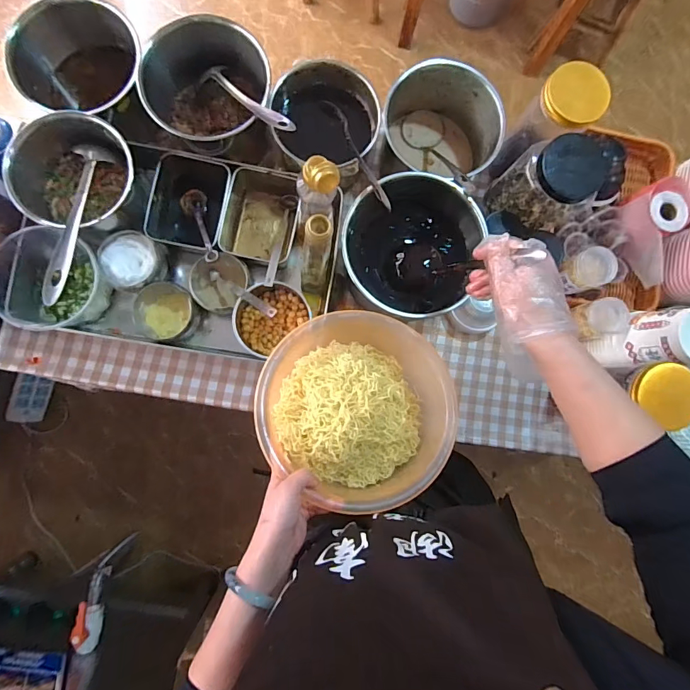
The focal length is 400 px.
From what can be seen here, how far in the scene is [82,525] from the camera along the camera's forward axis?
1195mm

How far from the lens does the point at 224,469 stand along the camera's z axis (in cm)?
130.0

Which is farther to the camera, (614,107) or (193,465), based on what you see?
(614,107)

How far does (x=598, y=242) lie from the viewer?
0.641m

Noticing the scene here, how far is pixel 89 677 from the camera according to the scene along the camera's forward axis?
84.8 centimetres

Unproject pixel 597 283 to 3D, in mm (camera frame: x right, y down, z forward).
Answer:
(363, -88, 573)

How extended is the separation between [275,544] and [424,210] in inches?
18.34

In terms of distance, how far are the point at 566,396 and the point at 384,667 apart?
0.898 feet

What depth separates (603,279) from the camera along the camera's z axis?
56.5 cm

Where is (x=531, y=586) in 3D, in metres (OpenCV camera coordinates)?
(0.126, 0.163, 0.267)

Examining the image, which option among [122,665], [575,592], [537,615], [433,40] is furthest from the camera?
[433,40]

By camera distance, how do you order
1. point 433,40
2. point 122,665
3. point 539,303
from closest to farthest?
point 539,303
point 122,665
point 433,40

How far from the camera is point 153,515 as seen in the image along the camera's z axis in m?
1.235

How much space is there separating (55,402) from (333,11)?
1.592 metres

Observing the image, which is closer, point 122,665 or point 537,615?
point 537,615

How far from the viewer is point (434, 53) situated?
1.418 metres

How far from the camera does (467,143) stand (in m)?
0.656

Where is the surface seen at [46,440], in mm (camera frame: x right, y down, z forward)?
(-884, 285, 1182)

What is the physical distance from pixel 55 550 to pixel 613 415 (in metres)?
1.465

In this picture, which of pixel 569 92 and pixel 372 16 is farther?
pixel 372 16

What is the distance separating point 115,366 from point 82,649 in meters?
0.695

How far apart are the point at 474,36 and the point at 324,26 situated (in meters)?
0.534

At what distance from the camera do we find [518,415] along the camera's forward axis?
0.643 meters
